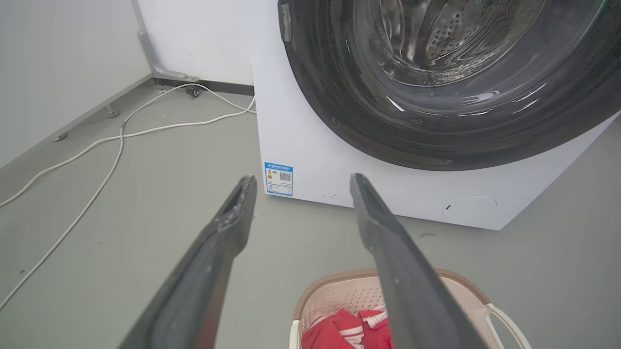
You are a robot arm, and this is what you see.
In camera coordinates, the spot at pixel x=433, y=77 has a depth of 407 mm.
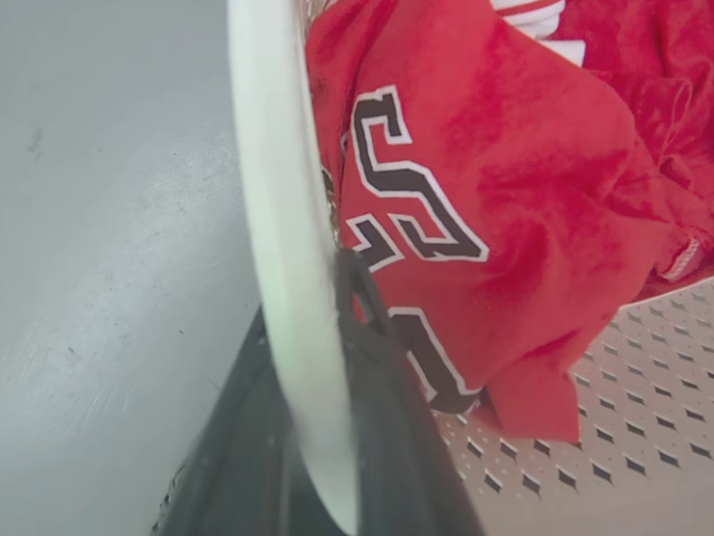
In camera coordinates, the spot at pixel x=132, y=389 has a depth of 370 mm.
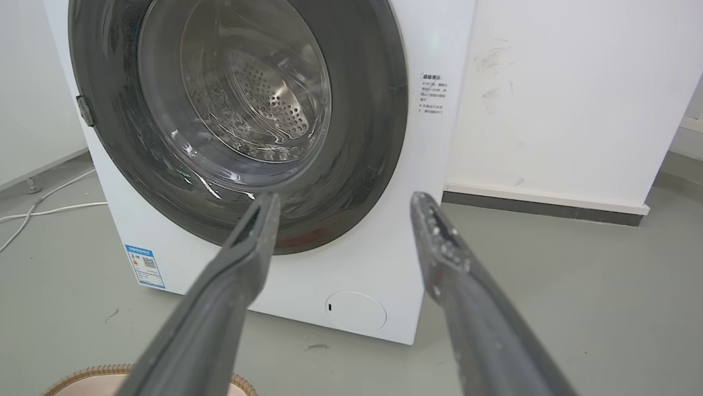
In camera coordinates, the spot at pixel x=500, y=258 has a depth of 938 mm.
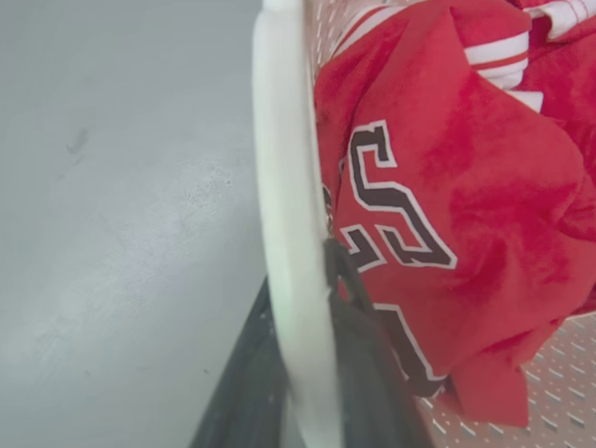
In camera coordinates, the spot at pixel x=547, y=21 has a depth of 198 mm.
